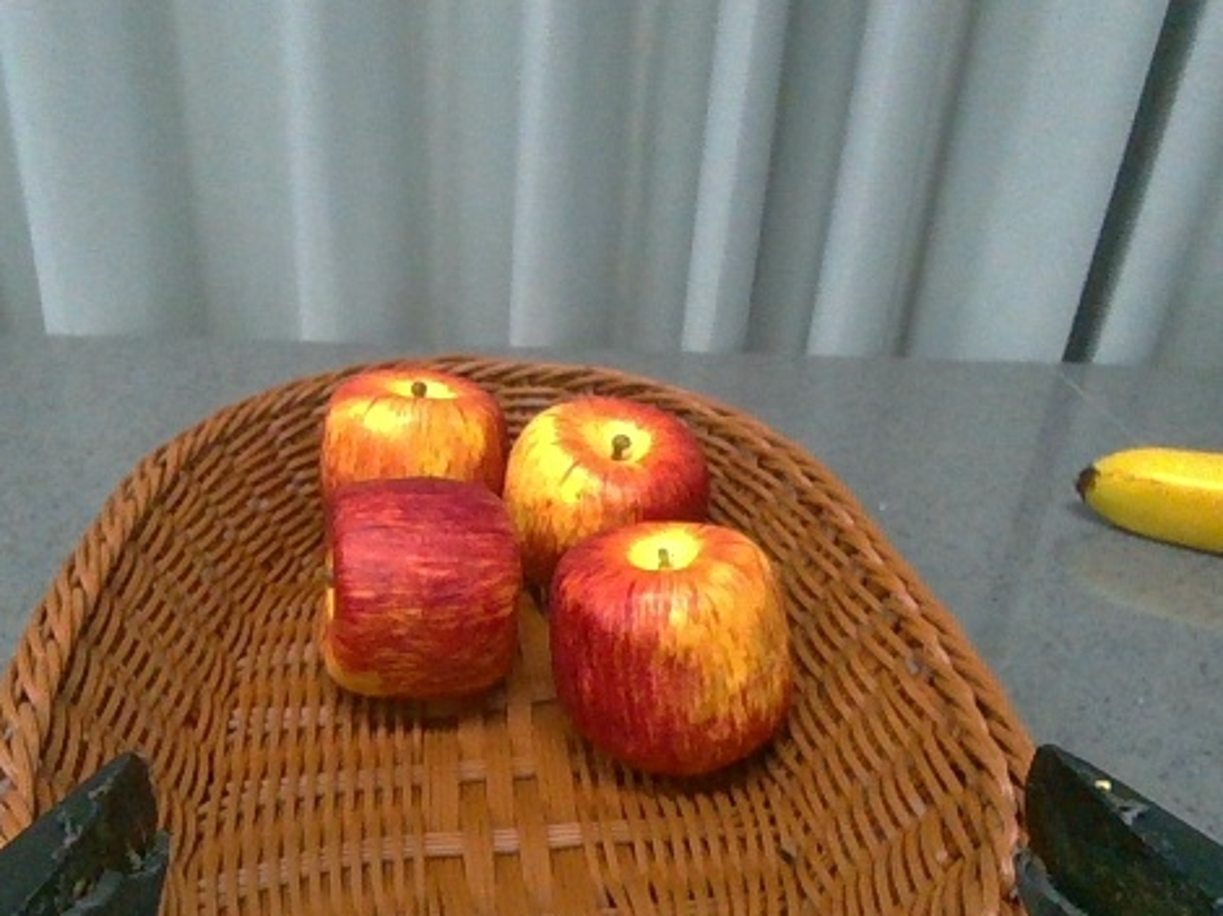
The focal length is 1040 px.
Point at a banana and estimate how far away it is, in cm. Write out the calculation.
Location: (1216, 503)
Edges: (1190, 545), (1208, 453)
Span in the image = √((1208 - 1190)² + (545 - 453)²) = 94 px
Actual span ≈ 4.0 cm
Depth = focal length × actual span / span in the image = 1040 × 4.0 / 94 = 44.3 cm
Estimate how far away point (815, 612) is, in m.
0.318
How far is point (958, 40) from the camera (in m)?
0.586
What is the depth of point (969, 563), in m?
0.433
